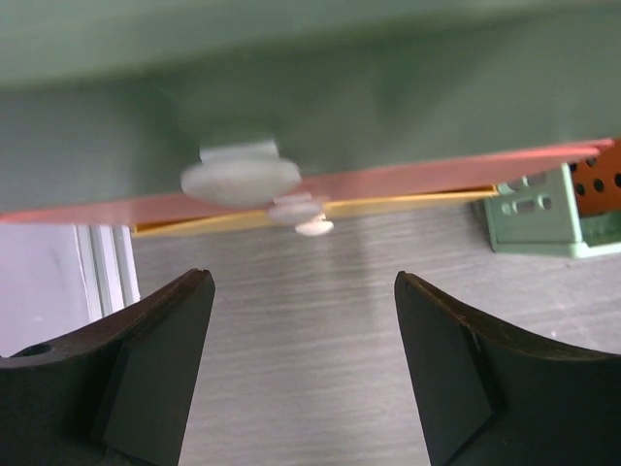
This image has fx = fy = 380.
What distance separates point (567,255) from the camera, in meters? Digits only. 0.162
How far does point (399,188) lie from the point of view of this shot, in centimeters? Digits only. 14.5
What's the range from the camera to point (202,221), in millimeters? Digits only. 189
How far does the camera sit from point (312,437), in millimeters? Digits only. 253
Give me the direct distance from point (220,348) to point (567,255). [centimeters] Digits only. 21.0
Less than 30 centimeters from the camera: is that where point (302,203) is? Yes.
